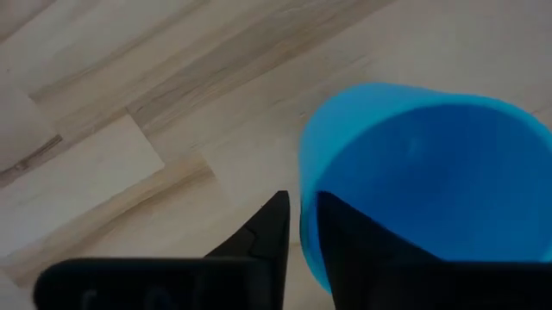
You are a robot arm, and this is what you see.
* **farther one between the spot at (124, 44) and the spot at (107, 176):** spot at (107, 176)
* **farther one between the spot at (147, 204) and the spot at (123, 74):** spot at (147, 204)
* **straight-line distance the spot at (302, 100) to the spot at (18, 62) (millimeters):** 176
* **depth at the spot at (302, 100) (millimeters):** 169
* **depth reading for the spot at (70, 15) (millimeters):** 160
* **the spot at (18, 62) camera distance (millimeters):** 170
